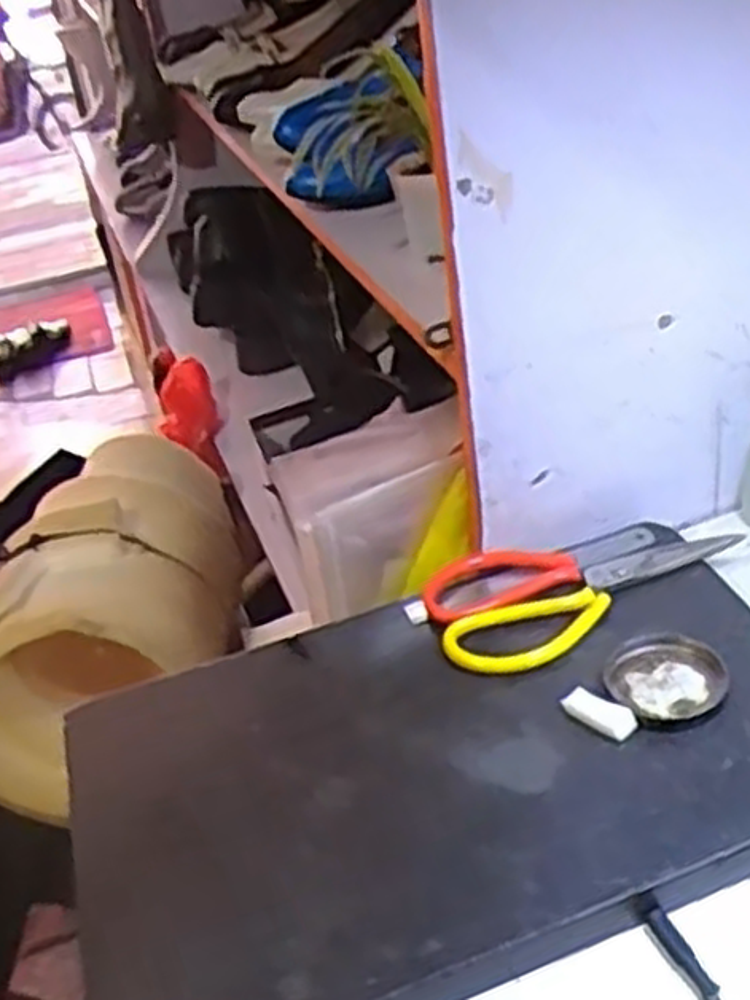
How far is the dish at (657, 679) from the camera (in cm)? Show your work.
Opposite edges: (602, 679), (729, 679)
Real span: about 7.2 cm
Span in pixels = 729 - 602 = 127 px
Focal length: about 1100 px
Distance from the camera = focal length * real span / span in pixels = 1100 * 7.2 / 127 = 62.4 cm
